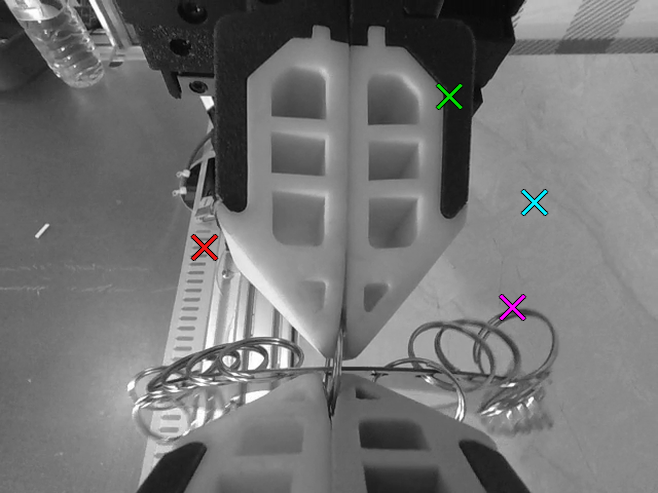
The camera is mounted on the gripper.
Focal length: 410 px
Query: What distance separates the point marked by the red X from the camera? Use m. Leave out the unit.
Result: 0.474
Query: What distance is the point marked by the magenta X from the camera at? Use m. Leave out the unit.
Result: 0.435
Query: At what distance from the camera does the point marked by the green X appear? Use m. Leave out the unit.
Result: 0.080
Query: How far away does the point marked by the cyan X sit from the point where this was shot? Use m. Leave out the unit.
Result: 0.501
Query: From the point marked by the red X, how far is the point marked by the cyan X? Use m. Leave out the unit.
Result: 0.408
